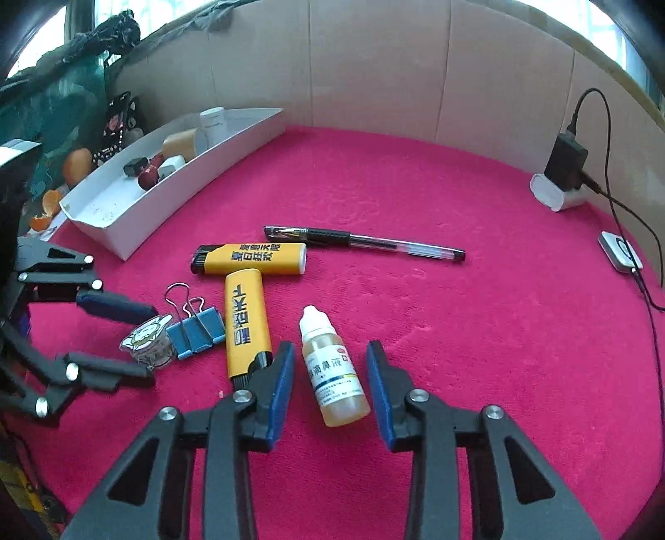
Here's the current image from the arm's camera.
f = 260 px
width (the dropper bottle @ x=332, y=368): 2 centimetres
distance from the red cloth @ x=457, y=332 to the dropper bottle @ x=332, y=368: 8 centimetres
